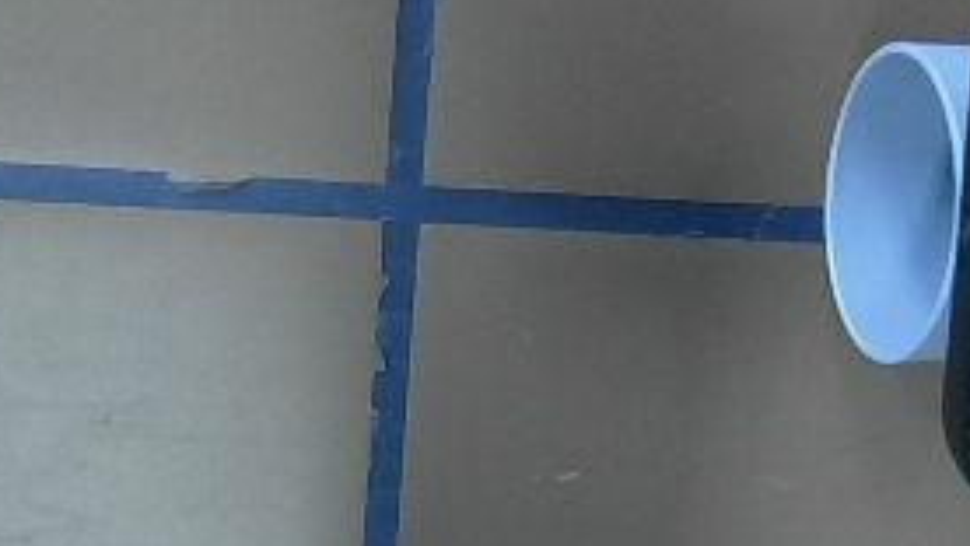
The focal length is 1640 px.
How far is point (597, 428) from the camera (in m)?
0.459
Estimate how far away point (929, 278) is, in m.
0.427
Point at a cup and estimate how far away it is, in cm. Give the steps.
Pixel: (894, 145)
Opposite edges: (879, 362), (906, 45)
Size in the image = sqrt((906 - 879)**2 + (362 - 45)**2) = 318 px
Physical size ~ 7.9 cm
Distance from the camera = focal length * physical size / size in the image = 1640 * 7.9 / 318 = 40.7 cm
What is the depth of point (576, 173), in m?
0.444
